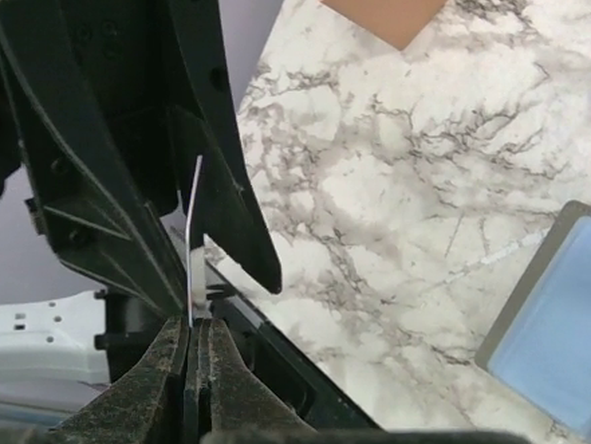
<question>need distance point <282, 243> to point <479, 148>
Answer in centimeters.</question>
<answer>Approximately 22 centimeters.</answer>
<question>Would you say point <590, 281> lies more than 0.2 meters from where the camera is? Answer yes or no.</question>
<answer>Yes.</answer>
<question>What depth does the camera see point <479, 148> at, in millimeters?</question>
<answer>Approximately 411 millimeters.</answer>
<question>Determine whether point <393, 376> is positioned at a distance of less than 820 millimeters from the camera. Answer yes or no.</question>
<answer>Yes.</answer>
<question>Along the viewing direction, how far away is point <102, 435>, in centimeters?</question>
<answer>Approximately 7 centimeters.</answer>
